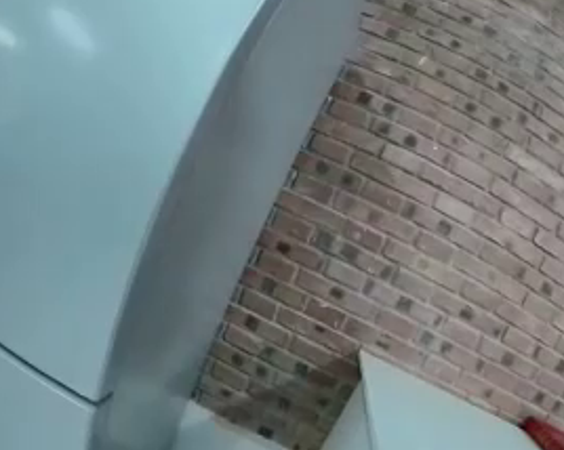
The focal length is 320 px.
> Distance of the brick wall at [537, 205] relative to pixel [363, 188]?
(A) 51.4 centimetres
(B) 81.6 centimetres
A
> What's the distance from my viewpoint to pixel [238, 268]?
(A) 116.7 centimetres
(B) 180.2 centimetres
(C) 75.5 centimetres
C
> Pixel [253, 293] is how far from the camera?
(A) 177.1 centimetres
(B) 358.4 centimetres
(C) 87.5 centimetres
C
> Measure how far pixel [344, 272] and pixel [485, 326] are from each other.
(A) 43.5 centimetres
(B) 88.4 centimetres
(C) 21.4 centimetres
A
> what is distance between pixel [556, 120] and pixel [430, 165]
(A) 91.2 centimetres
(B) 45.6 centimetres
B
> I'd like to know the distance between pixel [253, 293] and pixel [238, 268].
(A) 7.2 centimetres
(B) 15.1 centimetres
B
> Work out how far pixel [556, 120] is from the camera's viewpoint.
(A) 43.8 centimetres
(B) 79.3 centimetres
B
